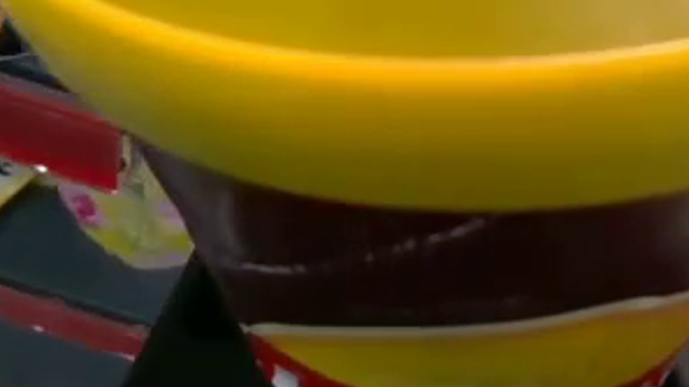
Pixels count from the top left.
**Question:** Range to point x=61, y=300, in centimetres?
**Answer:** 71.4

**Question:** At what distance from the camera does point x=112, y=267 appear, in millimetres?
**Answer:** 722

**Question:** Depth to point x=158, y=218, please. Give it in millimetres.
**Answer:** 630

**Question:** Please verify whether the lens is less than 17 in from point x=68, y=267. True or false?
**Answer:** false

